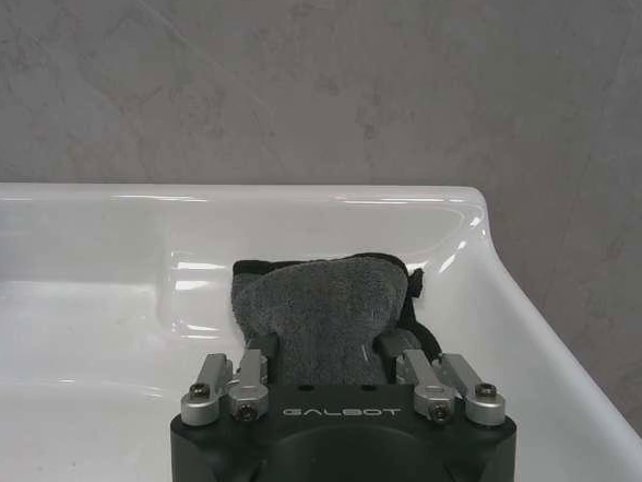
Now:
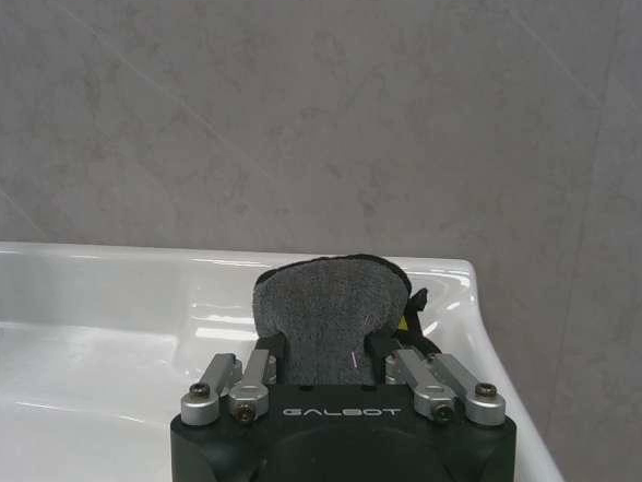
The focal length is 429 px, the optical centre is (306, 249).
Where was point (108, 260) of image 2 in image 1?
[57, 201]
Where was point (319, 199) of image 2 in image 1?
[312, 120]
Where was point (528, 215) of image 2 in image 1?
[540, 136]
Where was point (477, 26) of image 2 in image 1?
out of view
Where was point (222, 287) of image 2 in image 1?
[203, 228]
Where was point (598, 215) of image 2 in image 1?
[610, 135]
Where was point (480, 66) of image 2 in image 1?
out of view
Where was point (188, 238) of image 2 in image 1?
[155, 171]
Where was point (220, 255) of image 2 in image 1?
[196, 189]
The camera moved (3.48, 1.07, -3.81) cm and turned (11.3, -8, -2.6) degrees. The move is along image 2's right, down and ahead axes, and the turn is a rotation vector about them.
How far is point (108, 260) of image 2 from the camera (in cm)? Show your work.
Same point in image 1: (57, 201)
Lens distortion: small
Without the rotation = (57, 201) rotated by (-11.3, 8, 2.6) degrees = (133, 277)
Parallax in x = 133 - 108 = 25 px
Pixels from centre = 133 - 306 = -173 px
Depth = (focal length · move right - pixels from centre · move ahead) / parallax = (429 · 3.48 - (-173) · (-3.81)) / 25 = (1492.92 - 659.13) / 25 = 833.79 / 25 = 33.4 cm
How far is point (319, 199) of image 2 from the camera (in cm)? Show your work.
Same point in image 1: (312, 120)
Lens distortion: small
Without the rotation = (312, 120) rotated by (-11.3, 8, 2.6) degrees = (375, 209)
Parallax in x = 375 - 319 = 56 px
Pixels from centre = 375 - 306 = 69 px
Depth = (focal length · move right - pixels from centre · move ahead) / parallax = (429 · 3.48 - 69 · (-3.81)) / 56 = (1492.92 - (-262.89)) / 56 = 1755.81 / 56 = 31.4 cm
